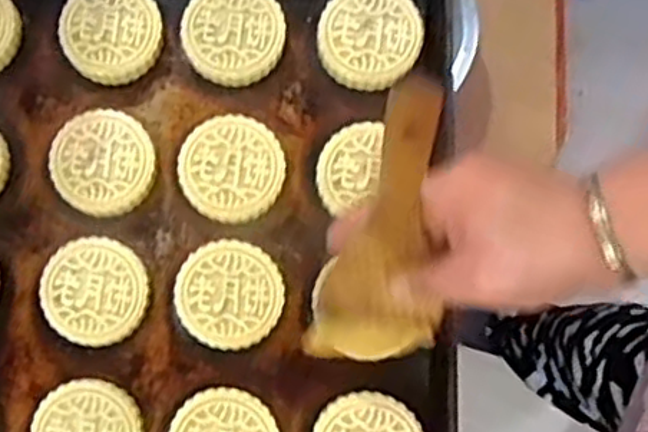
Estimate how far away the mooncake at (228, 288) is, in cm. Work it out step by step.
Opposite edges: (228, 239), (228, 351)
Physical size ~ 7.6 cm
Size in the image = 351 - 239 = 112 px
Focal length ~ 830 px
Depth = focal length * physical size / size in the image = 830 * 7.6 / 112 = 56.3 cm
